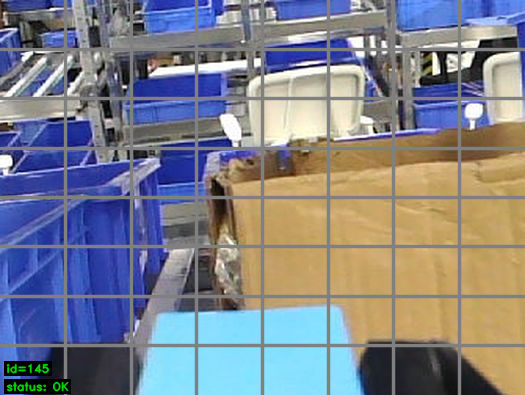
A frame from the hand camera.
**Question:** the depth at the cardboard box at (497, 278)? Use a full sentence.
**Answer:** The distance between the lens and the cardboard box at (497, 278) is 15.8 inches.

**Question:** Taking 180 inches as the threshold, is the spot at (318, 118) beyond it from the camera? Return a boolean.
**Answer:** false

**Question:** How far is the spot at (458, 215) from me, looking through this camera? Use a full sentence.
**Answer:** Looking through the camera, the spot at (458, 215) is about 15.7 inches away.

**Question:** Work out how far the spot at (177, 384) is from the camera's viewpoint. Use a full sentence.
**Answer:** The camera sees the spot at (177, 384) at a depth of 3.9 inches.

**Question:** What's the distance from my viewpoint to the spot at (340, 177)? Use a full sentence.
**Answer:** The photo places the spot at (340, 177) at a depth of 15.9 inches.

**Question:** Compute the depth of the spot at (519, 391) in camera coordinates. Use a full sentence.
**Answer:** Seen from the camera, the spot at (519, 391) lies at a depth of 16.0 inches.

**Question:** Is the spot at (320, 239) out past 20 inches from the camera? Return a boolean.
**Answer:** false

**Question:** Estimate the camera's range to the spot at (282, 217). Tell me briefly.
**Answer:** The spot at (282, 217) is at a depth of 16.1 inches.

